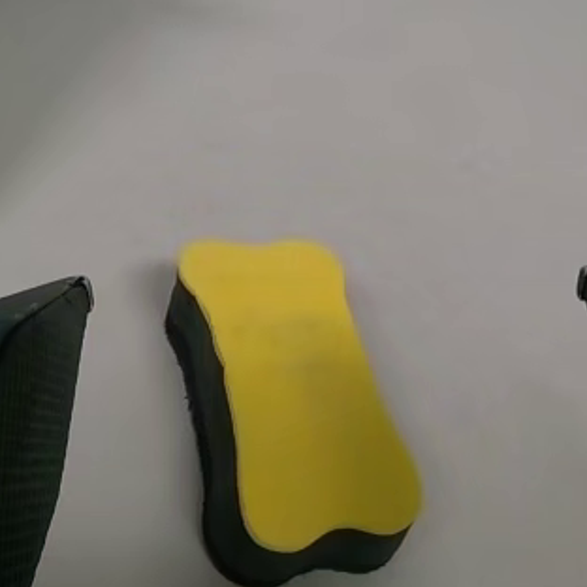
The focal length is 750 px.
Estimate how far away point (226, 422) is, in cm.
12.8
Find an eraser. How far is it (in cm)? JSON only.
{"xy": [290, 429], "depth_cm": 12.7}
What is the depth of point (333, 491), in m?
0.121
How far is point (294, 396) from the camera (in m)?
0.132
